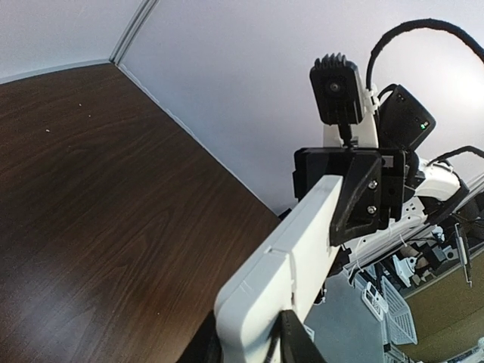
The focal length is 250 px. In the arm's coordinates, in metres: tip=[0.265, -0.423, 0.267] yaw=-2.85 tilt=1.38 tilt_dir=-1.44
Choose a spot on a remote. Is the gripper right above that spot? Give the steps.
Remote: pixel (280, 280)
Going straight down, the gripper lands at: (251, 320)
Offset right in the picture ≈ -0.005 m, ignoring height (the point only appears right of the landing spot because of the viewpoint)
Offset up in the picture ≈ 0.007 m
Picture right, in the arm's axes = (cos(yaw), sin(yaw)) = (cos(-2.85), sin(-2.85)) = (-0.958, -0.287)
Picture up, in the arm's axes = (-sin(yaw), cos(yaw)) = (0.287, -0.958)
Move = offset right × picture right + offset up × picture up = -0.005 × (-0.958, -0.287) + 0.007 × (0.287, -0.958) = (0.007, -0.005) m
Target = tip + move = (0.265, -0.423) + (0.007, -0.005) = (0.272, -0.428) m
Length of the move = √(0.007² + (-0.005)²) = 0.009 m
Lined up (within 0.02 m)? 0.009 < 0.02, so yes
